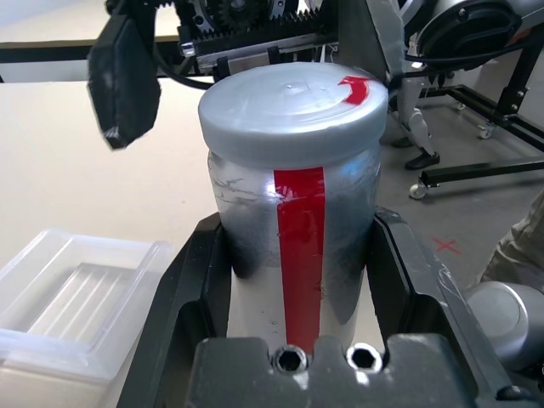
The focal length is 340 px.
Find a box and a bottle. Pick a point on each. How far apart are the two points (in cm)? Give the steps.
Box: pixel (76, 297), depth ~ 26.0 cm
Bottle: pixel (294, 213), depth ~ 8.5 cm
Difference across the image ~ 17.4 cm
Depth difference = 26.0 - 8.5 = 17.5 cm
Total distance = sqrt(difference across the image**2 + depth difference**2) = sqrt(17.4**2 + 17.5**2) = 24.7 cm
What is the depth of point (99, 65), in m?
0.097
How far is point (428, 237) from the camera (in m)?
1.196
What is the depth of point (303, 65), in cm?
10.4
